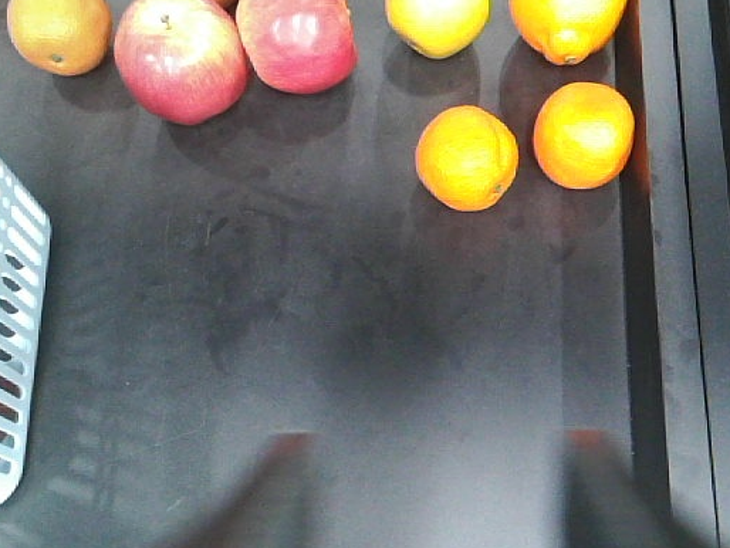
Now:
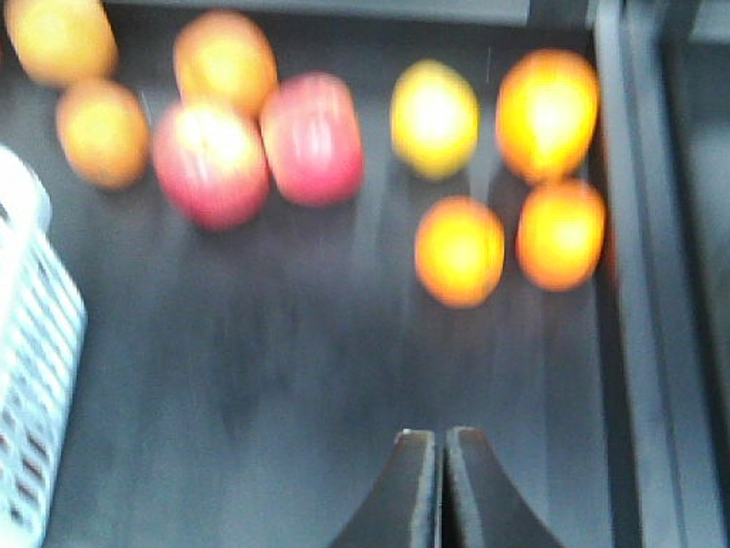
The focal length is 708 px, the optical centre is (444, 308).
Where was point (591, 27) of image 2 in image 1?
out of view
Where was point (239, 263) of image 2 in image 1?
[219, 167]
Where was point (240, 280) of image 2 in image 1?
[221, 187]
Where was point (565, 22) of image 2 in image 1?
out of view
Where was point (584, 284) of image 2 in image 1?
[611, 183]
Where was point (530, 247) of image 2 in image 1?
[548, 145]
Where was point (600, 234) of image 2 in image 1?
[629, 128]
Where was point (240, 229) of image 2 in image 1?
[219, 127]
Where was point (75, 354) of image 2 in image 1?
[40, 271]
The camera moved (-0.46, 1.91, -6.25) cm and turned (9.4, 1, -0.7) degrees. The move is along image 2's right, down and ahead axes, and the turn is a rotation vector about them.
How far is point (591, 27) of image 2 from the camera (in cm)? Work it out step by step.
Match in image 1: out of view, so can't triangulate
Estimated depth ≈ 72.7 cm
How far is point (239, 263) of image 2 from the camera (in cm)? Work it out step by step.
Match in image 1: (219, 167)
Lens distortion: small
Corrected for the turn = (219, 167) rotated by (-9.4, -1, 0.7) degrees = (211, 282)
Shift in x = 211 − 239 = -28 px
Pixels from centre = 211 − 444 = -233 px
Depth = (focal length × move right − pixels from centre × move ahead) ÷ shift = (708 × (-0.46) − (-233) × (-6.25)) ÷ (-28) = (-325.68 − 1456.25) ÷ (-28) = -1781.93 ÷ (-28) = 63.6 cm
